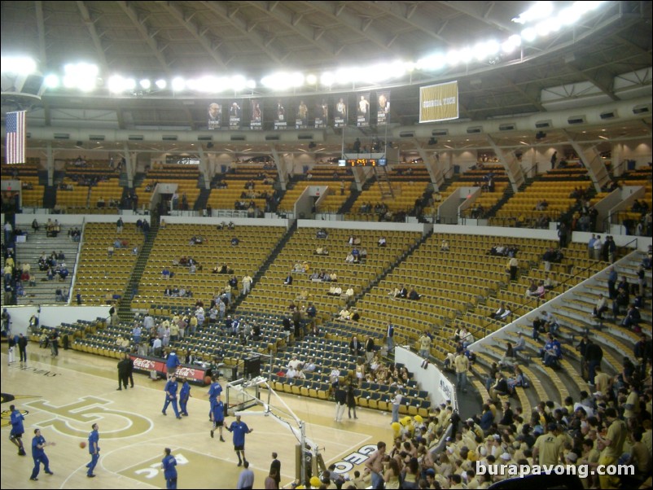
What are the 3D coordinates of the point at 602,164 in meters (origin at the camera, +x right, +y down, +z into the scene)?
(13.62, -3.95, 29.16)

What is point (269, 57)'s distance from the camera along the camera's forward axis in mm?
32094

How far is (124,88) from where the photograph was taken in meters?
33.9

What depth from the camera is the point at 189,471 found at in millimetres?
14086

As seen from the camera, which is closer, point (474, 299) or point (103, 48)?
point (474, 299)

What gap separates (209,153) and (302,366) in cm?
2295

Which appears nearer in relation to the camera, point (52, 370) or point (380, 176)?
point (52, 370)

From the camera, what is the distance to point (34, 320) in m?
29.6

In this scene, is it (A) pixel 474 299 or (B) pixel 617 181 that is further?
(B) pixel 617 181

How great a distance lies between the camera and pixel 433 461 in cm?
1087

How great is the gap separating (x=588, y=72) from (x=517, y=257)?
7974 mm

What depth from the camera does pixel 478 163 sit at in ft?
126

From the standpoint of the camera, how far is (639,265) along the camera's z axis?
67.2 ft

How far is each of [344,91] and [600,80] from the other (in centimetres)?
1208

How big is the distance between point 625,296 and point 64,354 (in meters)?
23.1

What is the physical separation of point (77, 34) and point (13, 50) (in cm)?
2557

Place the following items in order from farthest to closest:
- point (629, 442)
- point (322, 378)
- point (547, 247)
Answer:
point (547, 247) → point (322, 378) → point (629, 442)

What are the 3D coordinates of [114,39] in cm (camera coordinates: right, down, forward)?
(-1138, -1103, 3175)

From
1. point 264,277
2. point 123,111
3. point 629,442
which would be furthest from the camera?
point 123,111

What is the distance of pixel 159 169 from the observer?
43000 mm

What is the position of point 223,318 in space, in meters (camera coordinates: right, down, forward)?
(-5.00, 3.57, 28.70)

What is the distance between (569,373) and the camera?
15922 mm

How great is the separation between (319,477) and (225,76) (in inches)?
991
